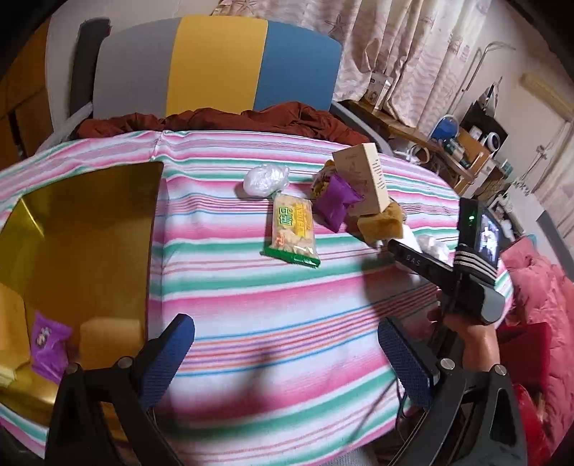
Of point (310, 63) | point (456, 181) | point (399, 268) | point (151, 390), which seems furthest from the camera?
point (456, 181)

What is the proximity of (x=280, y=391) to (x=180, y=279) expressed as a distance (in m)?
0.136

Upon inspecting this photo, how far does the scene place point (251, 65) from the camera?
25.70 inches

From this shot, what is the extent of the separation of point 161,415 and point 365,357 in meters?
0.195

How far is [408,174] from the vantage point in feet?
1.739

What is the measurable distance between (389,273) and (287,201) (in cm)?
16.7

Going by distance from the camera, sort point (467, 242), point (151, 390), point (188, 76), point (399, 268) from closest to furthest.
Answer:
point (151, 390) → point (467, 242) → point (399, 268) → point (188, 76)

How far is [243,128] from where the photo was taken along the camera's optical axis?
1.430 ft

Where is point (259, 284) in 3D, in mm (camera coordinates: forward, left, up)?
(214, 25, -33)

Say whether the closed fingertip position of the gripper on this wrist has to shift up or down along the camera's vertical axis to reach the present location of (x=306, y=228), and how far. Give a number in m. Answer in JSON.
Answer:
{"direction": "up", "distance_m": 0.060}

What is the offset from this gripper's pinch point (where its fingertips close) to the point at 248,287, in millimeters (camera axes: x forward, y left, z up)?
(78, 36, -1)

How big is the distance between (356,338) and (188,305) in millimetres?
165

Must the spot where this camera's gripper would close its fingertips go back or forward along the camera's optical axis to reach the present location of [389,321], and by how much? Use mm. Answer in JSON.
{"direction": "back", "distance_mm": 35}

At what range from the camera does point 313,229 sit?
0.843 ft

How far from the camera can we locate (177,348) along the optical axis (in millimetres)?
87

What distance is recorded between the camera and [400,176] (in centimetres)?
49.8

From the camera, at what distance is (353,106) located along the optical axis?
0.976 meters

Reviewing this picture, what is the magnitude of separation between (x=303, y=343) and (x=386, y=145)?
776mm

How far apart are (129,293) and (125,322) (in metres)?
0.030

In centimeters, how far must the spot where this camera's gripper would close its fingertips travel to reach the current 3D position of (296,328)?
7.5

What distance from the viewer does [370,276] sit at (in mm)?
261

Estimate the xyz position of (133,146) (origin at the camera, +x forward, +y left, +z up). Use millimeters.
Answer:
(307, 284, 195)

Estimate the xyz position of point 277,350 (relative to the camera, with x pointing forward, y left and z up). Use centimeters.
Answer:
(17.8, 0.6, -8.7)

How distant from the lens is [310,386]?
0.164 metres

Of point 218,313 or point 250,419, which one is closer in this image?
point 250,419

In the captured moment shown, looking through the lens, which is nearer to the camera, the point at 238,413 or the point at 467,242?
the point at 238,413

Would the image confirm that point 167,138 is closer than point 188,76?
Yes
